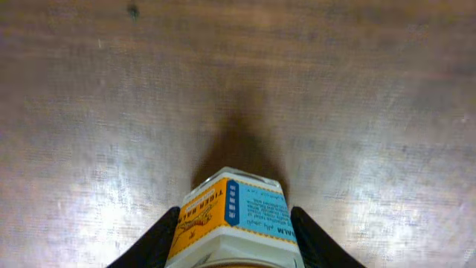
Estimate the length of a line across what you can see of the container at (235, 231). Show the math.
Real size ~ 3.7 cm
Opposite edges: (179, 217), (289, 217)
Size in pixels = 289 - 179 = 110 px
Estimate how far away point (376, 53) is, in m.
0.077
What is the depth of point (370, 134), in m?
0.087
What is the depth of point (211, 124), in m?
0.089
